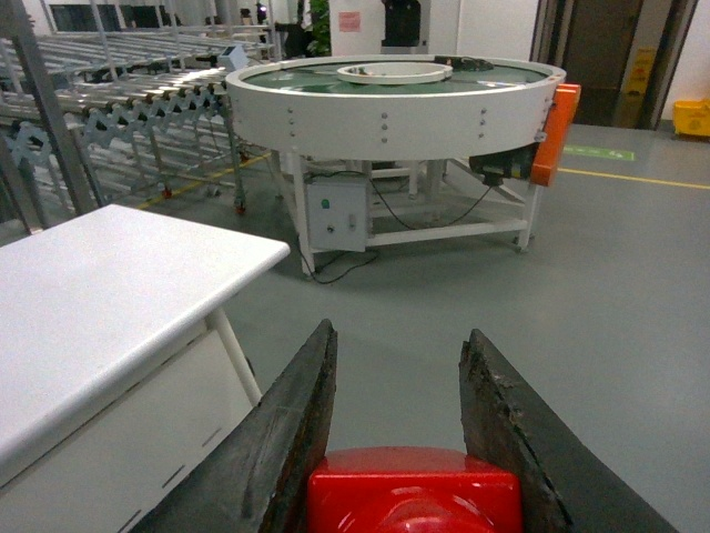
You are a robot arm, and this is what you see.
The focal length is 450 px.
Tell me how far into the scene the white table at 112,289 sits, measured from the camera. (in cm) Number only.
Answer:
67.0
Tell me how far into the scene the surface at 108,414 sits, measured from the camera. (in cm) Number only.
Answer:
64.7
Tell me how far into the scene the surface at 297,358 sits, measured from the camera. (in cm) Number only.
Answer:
8.8
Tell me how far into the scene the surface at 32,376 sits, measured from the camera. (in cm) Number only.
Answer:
51.4
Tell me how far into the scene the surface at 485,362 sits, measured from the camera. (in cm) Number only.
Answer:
8.6
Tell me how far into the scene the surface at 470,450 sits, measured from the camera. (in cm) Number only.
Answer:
8.7
